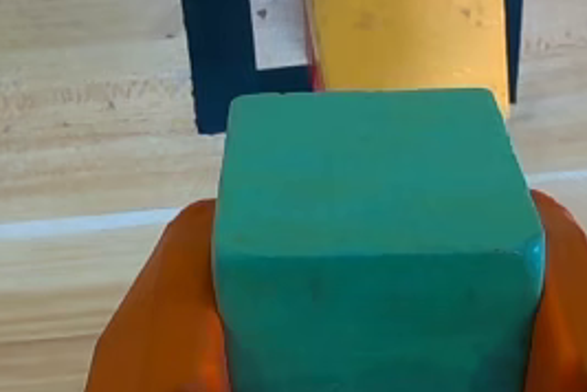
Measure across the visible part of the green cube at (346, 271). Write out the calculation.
Actual span: about 4.0 cm
Opposite edges: (214, 276), (543, 266)
Apparent span = sqrt((543 - 214)^2 + (276 - 266)^2) = 329 px
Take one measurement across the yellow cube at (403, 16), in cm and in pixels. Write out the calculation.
Actual span: about 4.0 cm
Opposite edges: (309, 24), (504, 9)
Apparent span = sqrt((504 - 309)^2 + (24 - 9)^2) = 196 px
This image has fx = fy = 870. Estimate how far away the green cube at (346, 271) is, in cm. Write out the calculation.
Depth = focal length * actual span / apparent span = 870 * 4.0 / 329 = 10.6 cm
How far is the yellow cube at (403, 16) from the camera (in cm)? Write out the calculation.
Depth = focal length * actual span / apparent span = 870 * 4.0 / 196 = 17.8 cm
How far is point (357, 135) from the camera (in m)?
0.12
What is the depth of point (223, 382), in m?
0.11
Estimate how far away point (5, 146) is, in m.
0.27
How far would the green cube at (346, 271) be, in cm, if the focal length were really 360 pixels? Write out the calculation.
Depth = focal length * actual span / apparent span = 360 * 4.0 / 329 = 4.4 cm
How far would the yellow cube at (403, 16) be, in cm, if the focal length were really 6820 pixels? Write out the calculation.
Depth = focal length * actual span / apparent span = 6820 * 4.0 / 196 = 139.2 cm
